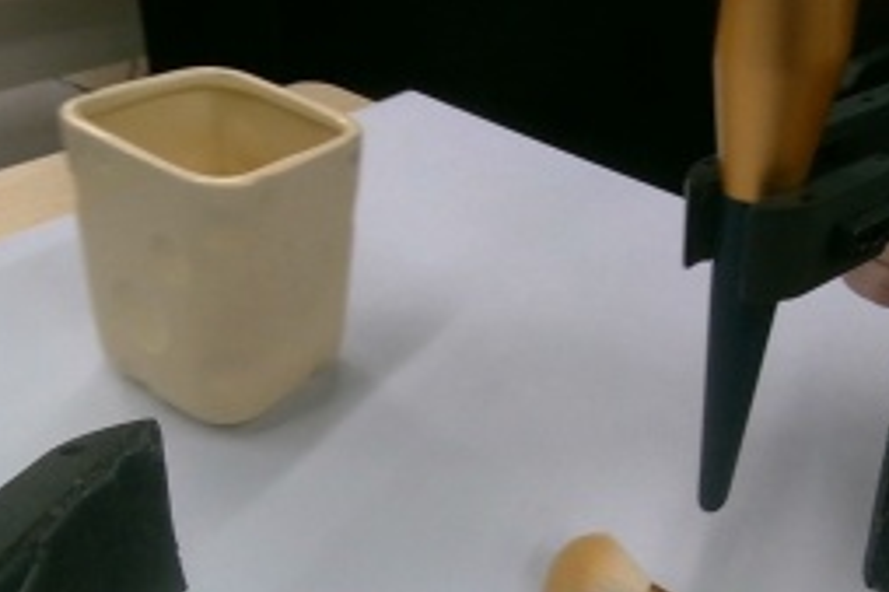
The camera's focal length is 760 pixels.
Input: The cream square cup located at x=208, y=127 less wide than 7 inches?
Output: yes
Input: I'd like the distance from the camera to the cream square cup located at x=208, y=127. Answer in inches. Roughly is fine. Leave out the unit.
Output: 12
